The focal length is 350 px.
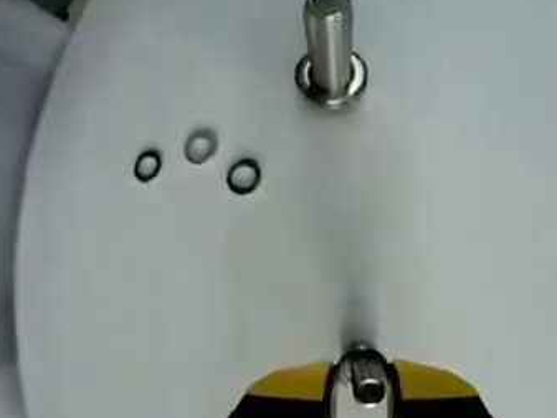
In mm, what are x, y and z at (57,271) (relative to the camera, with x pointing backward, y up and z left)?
(-187, -38, 142)

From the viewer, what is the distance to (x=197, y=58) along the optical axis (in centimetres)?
20.4

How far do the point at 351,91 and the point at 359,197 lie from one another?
5.2cm

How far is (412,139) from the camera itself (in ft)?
0.538

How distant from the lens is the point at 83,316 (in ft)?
0.577

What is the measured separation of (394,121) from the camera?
16.8 cm

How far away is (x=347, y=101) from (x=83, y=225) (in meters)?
0.167

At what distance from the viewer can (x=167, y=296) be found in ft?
0.551

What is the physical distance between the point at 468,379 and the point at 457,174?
10.0 centimetres

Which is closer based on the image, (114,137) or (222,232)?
(222,232)

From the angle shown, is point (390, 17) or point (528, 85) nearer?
point (528, 85)

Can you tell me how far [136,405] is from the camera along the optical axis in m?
0.157

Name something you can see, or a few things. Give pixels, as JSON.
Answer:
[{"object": "small upright bolt", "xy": [367, 379]}]

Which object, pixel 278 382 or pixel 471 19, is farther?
pixel 471 19

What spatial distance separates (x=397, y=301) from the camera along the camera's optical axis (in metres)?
0.146

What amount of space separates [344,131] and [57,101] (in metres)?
0.222

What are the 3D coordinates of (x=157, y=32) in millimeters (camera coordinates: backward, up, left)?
(-220, 125, 92)

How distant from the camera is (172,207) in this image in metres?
0.180
